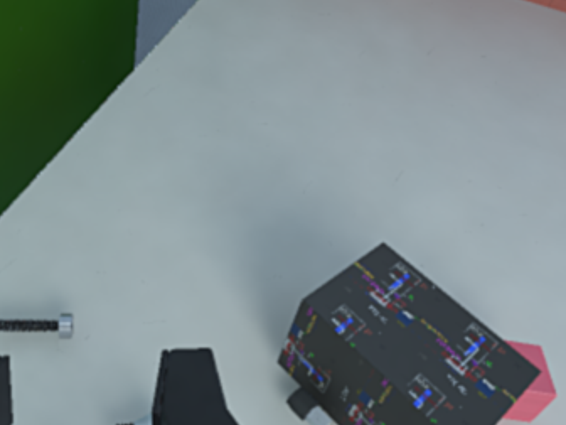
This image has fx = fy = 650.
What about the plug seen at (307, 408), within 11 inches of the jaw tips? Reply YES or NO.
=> NO
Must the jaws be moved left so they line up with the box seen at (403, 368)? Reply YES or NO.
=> NO
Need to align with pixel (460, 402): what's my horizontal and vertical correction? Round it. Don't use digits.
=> right by seven inches, down by five inches
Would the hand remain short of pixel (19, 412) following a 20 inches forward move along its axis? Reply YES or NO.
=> NO
